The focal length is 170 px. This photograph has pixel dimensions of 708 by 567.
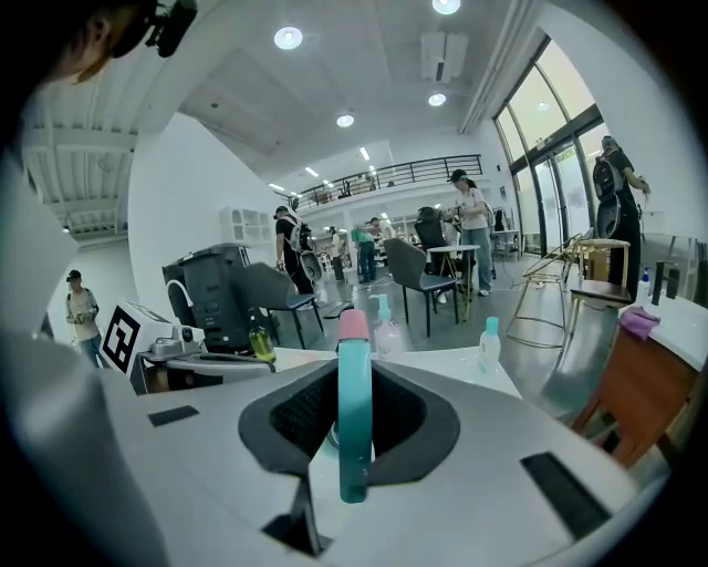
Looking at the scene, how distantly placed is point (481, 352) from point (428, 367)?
126 mm

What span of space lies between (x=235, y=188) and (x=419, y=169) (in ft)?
17.346

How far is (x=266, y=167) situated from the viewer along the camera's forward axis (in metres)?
5.234

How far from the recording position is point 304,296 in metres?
1.559

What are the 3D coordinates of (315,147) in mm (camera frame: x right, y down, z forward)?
(-1331, -4523, 4780)

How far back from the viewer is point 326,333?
162.8 cm

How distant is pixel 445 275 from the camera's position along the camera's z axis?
161.5 cm

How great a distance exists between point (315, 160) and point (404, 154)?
3018mm

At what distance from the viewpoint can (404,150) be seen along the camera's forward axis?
4.605 metres

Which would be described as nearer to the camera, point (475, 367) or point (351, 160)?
point (475, 367)

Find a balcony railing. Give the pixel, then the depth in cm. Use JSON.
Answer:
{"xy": [420, 168], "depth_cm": 471.9}

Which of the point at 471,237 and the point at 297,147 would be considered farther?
the point at 297,147

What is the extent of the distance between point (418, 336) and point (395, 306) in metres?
0.765

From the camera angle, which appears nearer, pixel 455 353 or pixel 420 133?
pixel 455 353

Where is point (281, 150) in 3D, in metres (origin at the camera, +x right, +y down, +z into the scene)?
(-2.642, -4.686, 4.856)

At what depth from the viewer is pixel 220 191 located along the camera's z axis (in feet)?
7.181

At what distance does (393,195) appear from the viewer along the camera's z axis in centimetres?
502.8

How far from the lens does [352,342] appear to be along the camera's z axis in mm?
95
